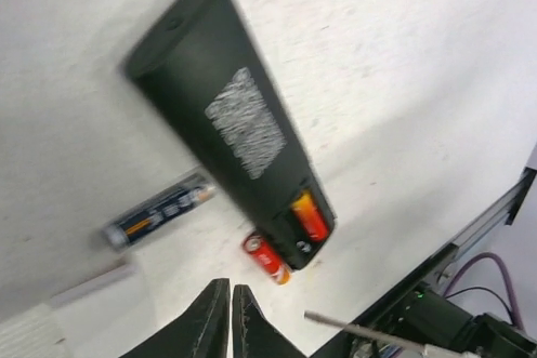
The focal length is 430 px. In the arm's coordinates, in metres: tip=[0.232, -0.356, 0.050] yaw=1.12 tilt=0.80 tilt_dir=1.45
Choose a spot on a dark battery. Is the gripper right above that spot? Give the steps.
Dark battery: pixel (193, 189)
Going straight down, the gripper lands at: (170, 245)
Gap right in the image ≈ 0.008 m
Gap up in the image ≈ 0.025 m
Image right, in the arm's axes = (cos(yaw), sin(yaw)) = (cos(1.12), sin(1.12)) = (0.436, 0.900)
Image up, in the arm's axes = (-sin(yaw), cos(yaw)) = (-0.900, 0.436)
Move = gap right × image right + gap up × image up = 0.008 × (0.436, 0.900) + 0.025 × (-0.900, 0.436) = (-0.019, 0.018) m
Target = tip + move = (0.232, -0.356) + (-0.019, 0.018) = (0.213, -0.338) m
Length of the move = √((-0.019)² + 0.018²) = 0.026 m
Lined up (within 0.02 m)? 0.026 ≥ 0.02, so no
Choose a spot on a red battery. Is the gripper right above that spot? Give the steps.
Red battery: pixel (254, 246)
Going straight down, the gripper lands at: (170, 245)
Gap right in the image ≈ 0.042 m
Gap up in the image ≈ -0.020 m
Image right, in the arm's axes = (cos(yaw), sin(yaw)) = (cos(1.12), sin(1.12)) = (0.436, 0.900)
Image up, in the arm's axes = (-sin(yaw), cos(yaw)) = (-0.900, 0.436)
Move = gap right × image right + gap up × image up = 0.042 × (0.436, 0.900) + (-0.020) × (-0.900, 0.436) = (0.036, 0.029) m
Target = tip + move = (0.232, -0.356) + (0.036, 0.029) = (0.268, -0.327) m
Length of the move = √(0.036² + 0.029²) = 0.046 m
Lined up (within 0.02 m)? 0.046 ≥ 0.02, so no
